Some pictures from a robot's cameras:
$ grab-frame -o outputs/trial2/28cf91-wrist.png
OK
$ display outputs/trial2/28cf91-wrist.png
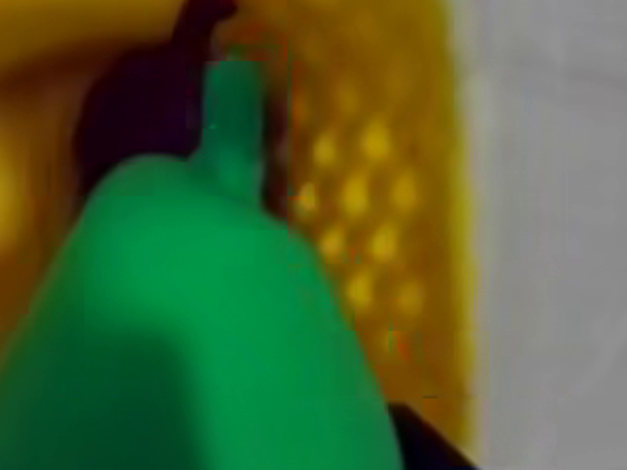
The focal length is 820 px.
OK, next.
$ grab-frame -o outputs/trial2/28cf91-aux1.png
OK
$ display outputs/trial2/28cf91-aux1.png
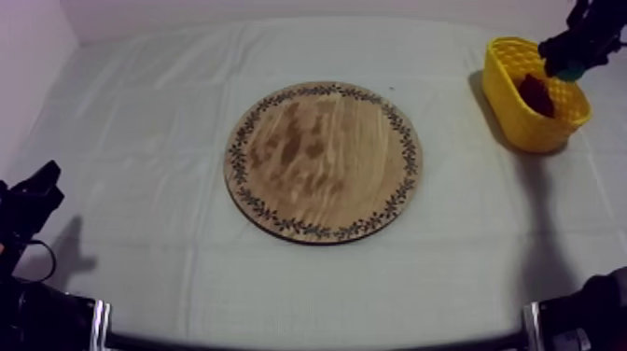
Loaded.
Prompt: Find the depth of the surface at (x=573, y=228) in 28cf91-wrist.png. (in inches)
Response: ~12.8 inches.

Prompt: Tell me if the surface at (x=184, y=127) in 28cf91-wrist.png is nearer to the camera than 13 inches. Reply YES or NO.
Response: YES.

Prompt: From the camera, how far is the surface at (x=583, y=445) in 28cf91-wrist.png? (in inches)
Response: ~13.0 inches.

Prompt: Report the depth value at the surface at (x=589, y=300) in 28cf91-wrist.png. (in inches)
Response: ~13.0 inches.

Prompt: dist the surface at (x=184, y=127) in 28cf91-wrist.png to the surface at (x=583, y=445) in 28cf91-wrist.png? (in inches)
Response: ~8.8 inches.

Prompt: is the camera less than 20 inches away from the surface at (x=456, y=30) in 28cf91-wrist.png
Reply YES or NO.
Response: YES.

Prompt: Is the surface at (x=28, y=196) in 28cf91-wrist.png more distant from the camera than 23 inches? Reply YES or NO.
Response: NO.

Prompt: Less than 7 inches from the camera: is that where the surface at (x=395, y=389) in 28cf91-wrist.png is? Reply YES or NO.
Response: NO.

